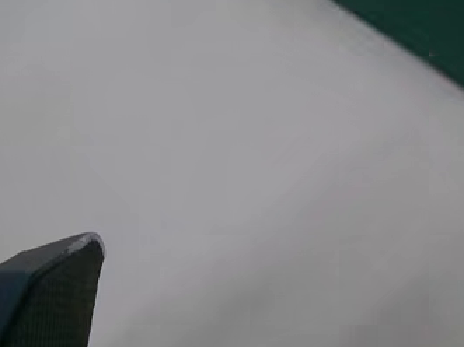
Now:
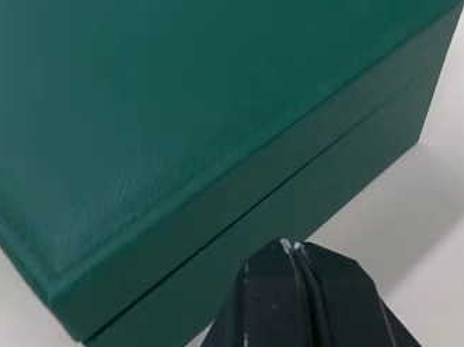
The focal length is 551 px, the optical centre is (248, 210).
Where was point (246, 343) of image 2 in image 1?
on the gripper
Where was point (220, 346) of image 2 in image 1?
on the gripper
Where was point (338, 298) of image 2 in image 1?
on the gripper
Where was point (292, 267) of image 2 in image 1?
on the gripper
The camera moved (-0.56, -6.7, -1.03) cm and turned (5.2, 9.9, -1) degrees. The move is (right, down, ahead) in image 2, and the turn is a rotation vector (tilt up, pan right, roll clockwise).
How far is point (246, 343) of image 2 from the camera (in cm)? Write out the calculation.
Match in image 1: it moves with the camera, so can't triangulate
Depth ≈ 6.3 cm
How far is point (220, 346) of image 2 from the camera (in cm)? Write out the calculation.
Match in image 1: it moves with the camera, so can't triangulate
Depth ≈ 6.9 cm
